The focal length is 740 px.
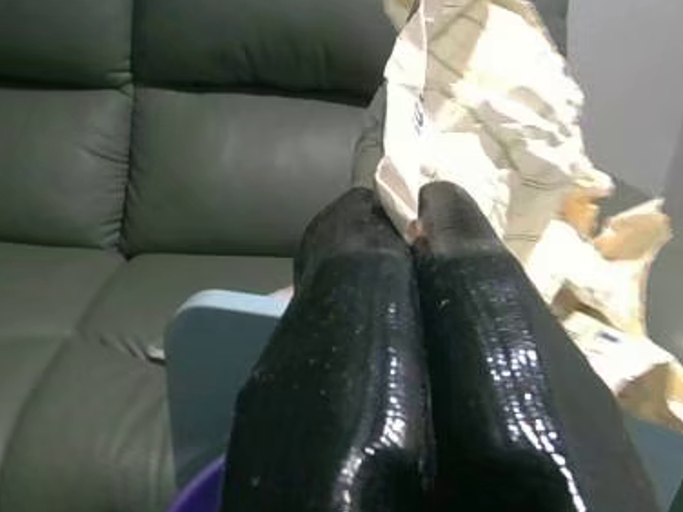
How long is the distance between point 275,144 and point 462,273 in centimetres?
96.3

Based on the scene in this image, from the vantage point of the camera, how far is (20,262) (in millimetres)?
947

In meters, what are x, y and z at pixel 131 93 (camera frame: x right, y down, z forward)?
(-0.302, -0.234, 1.041)

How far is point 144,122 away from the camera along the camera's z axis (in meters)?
1.031

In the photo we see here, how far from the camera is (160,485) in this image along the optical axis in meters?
0.683

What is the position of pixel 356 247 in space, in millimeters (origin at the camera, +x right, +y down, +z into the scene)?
(2, -1, 76)

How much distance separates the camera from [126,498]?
0.677 meters

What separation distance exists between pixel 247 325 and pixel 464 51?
1.452ft

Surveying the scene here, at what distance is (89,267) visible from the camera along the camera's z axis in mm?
955

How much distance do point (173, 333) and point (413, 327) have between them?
52.4 cm

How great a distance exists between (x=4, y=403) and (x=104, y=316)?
0.165m

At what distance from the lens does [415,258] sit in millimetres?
79

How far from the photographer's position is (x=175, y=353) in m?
0.577

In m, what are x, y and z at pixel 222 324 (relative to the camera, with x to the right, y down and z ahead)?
(-0.089, 0.050, 0.563)

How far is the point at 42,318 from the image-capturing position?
86.6cm

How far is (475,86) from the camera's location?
138 mm

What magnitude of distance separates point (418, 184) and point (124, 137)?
39.61 inches
